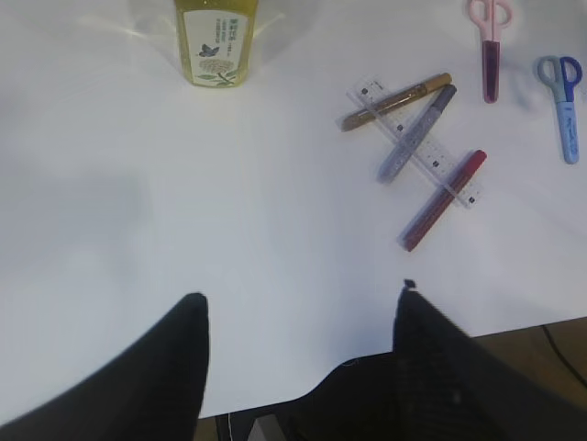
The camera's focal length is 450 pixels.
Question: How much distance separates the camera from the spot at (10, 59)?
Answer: 15.7 in

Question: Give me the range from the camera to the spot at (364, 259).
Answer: 16.8 in

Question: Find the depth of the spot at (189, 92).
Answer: 16.6 in

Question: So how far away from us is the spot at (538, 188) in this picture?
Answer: 18.7 in

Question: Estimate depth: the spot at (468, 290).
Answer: 17.4 in

